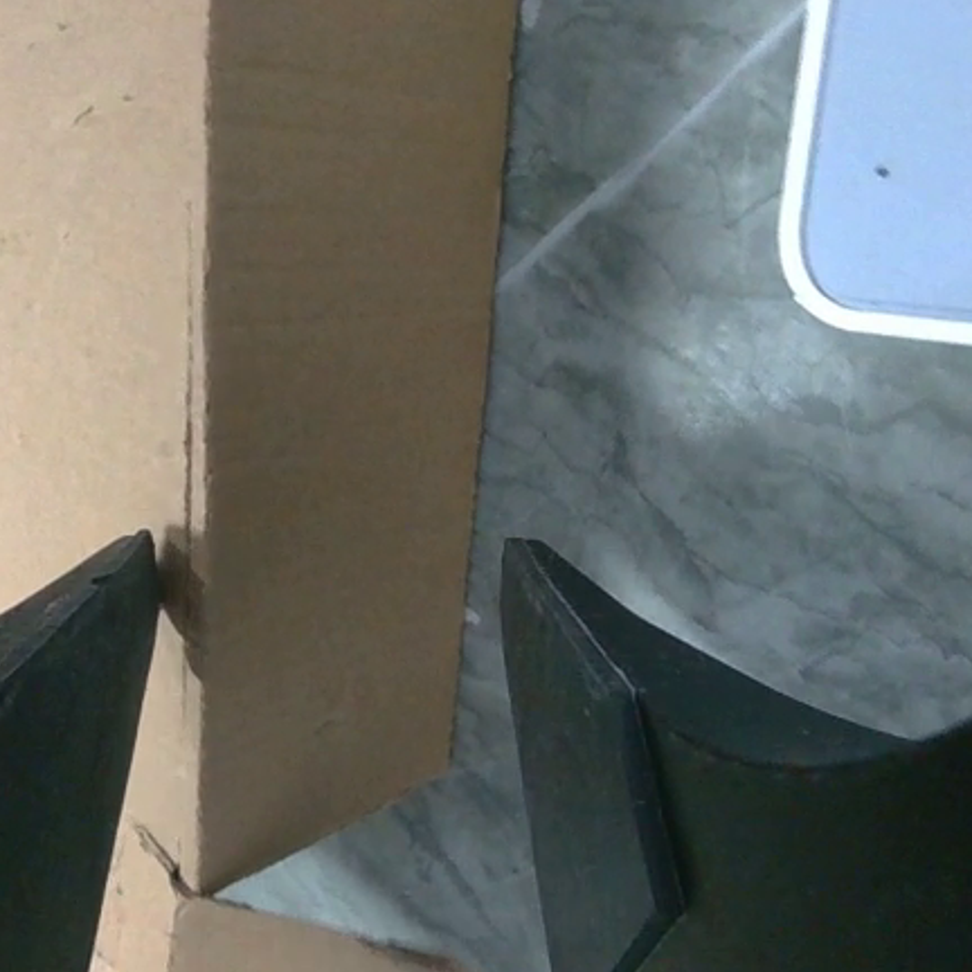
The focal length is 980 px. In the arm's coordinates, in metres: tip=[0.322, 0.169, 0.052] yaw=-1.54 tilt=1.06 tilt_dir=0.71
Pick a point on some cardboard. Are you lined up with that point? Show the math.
Cardboard: at (129, 115)
Spot straight below the gripper: (331, 558)
Offset right in the picture ≈ -0.018 m
Offset up in the picture ≈ 0.066 m
Picture right, in the arm's axes = (cos(yaw), sin(yaw)) = (cos(-1.54), sin(-1.54)) = (0.031, -1.000)
Picture up, in the arm's axes = (-sin(yaw), cos(yaw)) = (1.000, 0.031)
Move = offset right × picture right + offset up × picture up = -0.018 × (0.031, -1.000) + 0.066 × (1.000, 0.031) = (0.065, 0.020) m
Goal = tip + move = (0.322, 0.169) + (0.065, 0.020) = (0.387, 0.189) m
Length of the move = √(0.065² + 0.020²) = 0.068 m
Lined up (within 0.02 m)? 0.068 ≥ 0.02, so no
